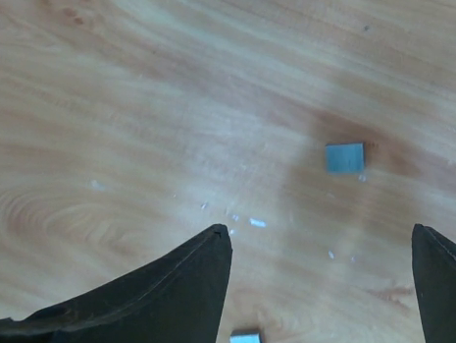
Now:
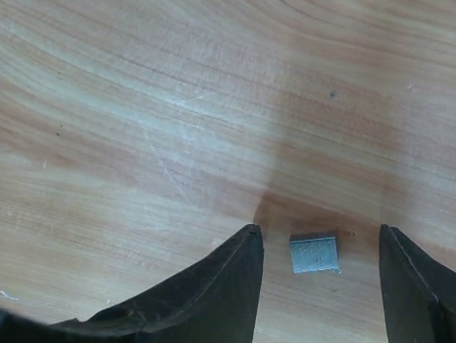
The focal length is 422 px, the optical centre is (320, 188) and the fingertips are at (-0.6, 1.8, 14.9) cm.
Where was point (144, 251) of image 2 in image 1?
[208, 152]
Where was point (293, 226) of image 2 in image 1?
[329, 136]
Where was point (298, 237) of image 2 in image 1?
[333, 144]
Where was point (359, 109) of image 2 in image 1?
[386, 41]
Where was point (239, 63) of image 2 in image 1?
[296, 0]
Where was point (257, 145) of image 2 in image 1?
[304, 67]
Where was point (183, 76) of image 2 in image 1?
[253, 9]
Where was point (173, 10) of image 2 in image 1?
out of view
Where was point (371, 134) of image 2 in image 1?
[394, 61]
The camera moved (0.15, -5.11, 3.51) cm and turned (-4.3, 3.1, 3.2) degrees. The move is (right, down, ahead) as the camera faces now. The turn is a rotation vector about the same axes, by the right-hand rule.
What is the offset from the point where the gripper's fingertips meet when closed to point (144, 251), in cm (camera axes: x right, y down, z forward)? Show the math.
Match in image 1: (208, 152)
Lens distortion: small
Without the rotation = (208, 152) rotated by (4.3, -3.1, -3.2) degrees = (179, 126)
Parallax in y = 126 - 251 = -125 px
Pixels from centre = 126 - 188 = -62 px
Depth = (focal length * move down - pixels from centre * move ahead) / parallax = (422 * (-5.11) - (-62) * 3.51) / (-125) = (-2156.42 - (-217.62)) / (-125) = -1938.8 / (-125) = 15.5 cm
Right of the camera = (x - centre x) * depth / focal length = (144 - 320) * 15.5 / 422 = -6.5 cm
Down from the camera = (y - centre y) * depth / focal length = (251 - 188) * 15.5 / 422 = 2.3 cm
Offset = (right, down, depth) - fingertips = (-6.5, 2.3, 15.5) - (-0.6, 1.8, 14.9) = (-5.9, 0.5, 0.6) cm
If I closed now, would that point be between the fingertips? no
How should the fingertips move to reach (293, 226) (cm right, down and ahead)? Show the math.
Match in image 1: (329, 136)
Lens distortion: small
Without the rotation = (329, 136) rotated by (4.3, -3.1, -3.2) degrees = (302, 104)
Parallax in y = 104 - 226 = -122 px
Pixels from centre = 104 - 188 = -84 px
Depth = (focal length * move down - pixels from centre * move ahead) / parallax = (422 * (-5.11) - (-84) * 3.51) / (-122) = (-2156.42 - (-294.84)) / (-122) = -1861.58 / (-122) = 15.3 cm
Right of the camera = (x - centre x) * depth / focal length = (293 - 320) * 15.3 / 422 = -1.0 cm
Down from the camera = (y - centre y) * depth / focal length = (226 - 188) * 15.3 / 422 = 1.4 cm
Offset = (right, down, depth) - fingertips = (-1.0, 1.4, 15.3) - (-0.6, 1.8, 14.9) = (-0.4, -0.4, 0.4) cm
If I closed now, would that point be between the fingertips? yes
